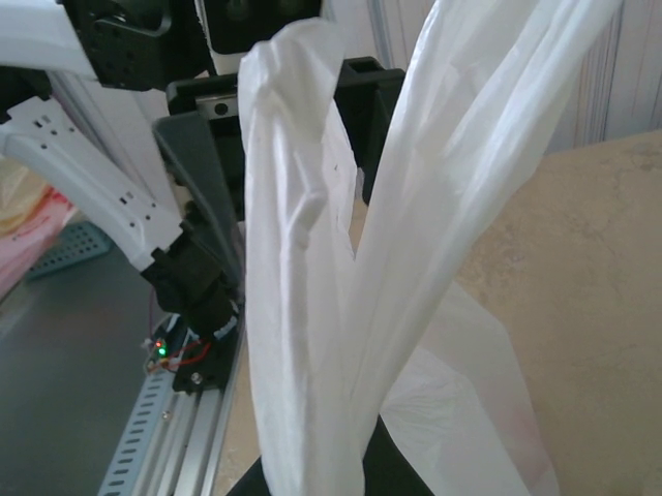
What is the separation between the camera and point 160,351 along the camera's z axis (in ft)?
1.763

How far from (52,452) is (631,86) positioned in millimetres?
976

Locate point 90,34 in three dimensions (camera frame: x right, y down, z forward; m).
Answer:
(-0.146, -0.130, 0.248)

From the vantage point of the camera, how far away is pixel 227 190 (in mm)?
145

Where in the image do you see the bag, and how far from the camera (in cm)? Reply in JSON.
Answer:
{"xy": [528, 455], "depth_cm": 33.1}

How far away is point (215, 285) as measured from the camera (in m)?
0.502

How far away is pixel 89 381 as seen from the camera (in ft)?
1.818

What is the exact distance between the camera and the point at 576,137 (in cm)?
71.0

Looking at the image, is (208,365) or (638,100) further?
(638,100)

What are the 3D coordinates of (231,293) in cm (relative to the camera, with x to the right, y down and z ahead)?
(-13.4, 6.7, 56.1)

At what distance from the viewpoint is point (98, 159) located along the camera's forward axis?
0.416 m

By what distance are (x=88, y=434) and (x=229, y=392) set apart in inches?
7.22

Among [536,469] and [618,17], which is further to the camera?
[618,17]

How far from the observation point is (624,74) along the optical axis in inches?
25.33

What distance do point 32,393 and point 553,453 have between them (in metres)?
0.645

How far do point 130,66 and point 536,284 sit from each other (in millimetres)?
447

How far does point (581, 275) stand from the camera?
456 mm

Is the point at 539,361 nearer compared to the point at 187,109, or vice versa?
the point at 187,109
